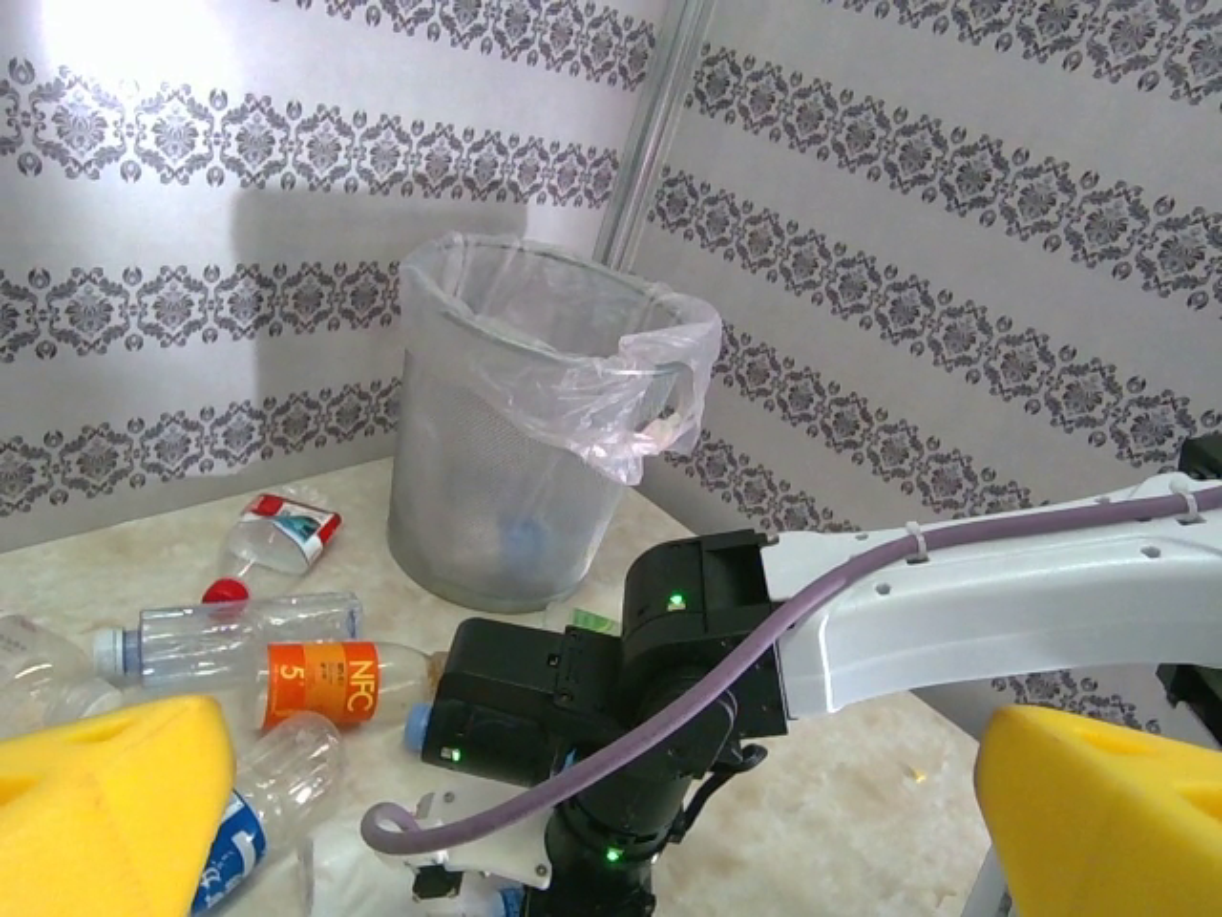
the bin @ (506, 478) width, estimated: 26.3 cm
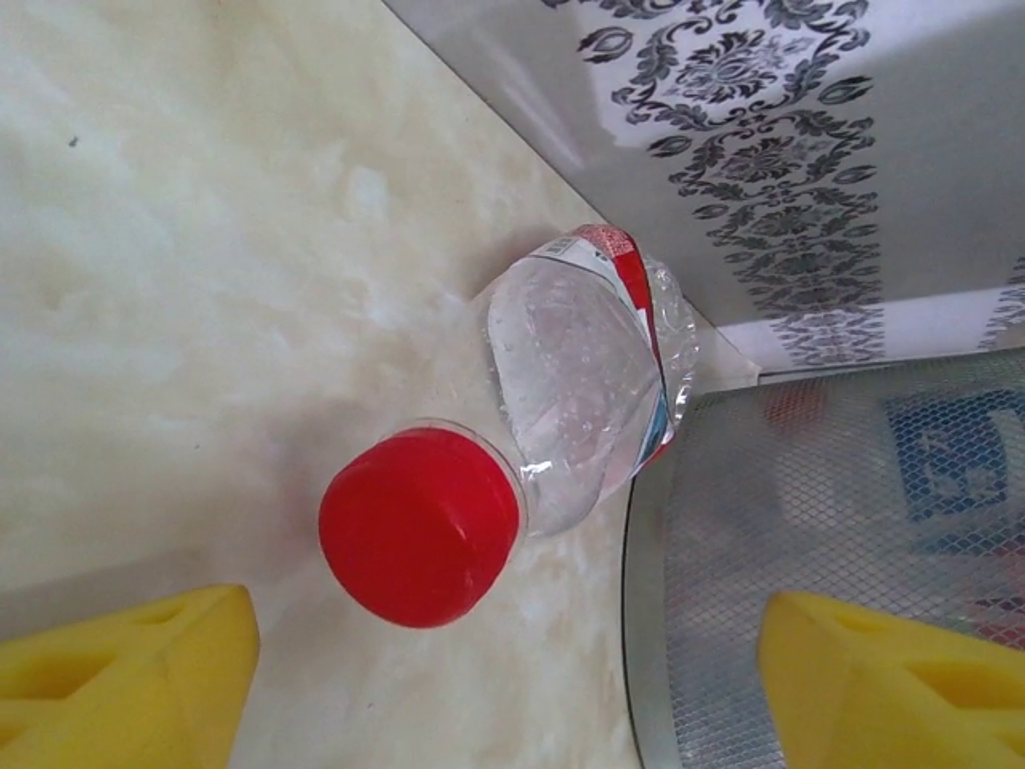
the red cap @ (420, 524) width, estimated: 3.4 cm
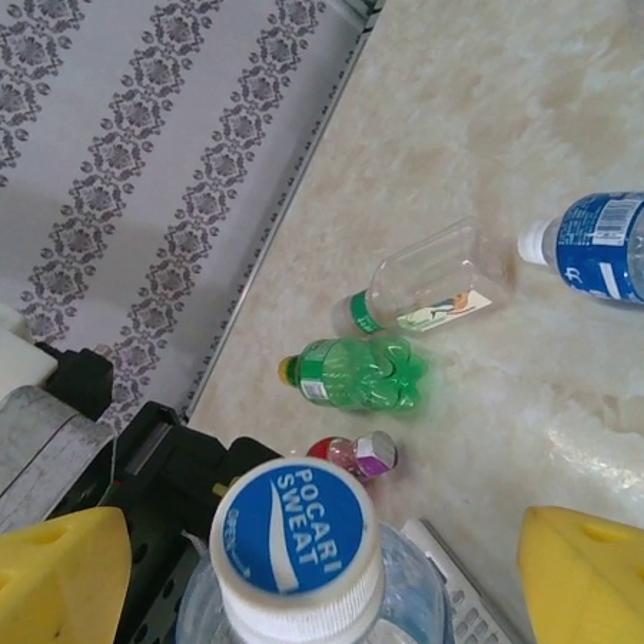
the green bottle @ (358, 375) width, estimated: 6.1 cm
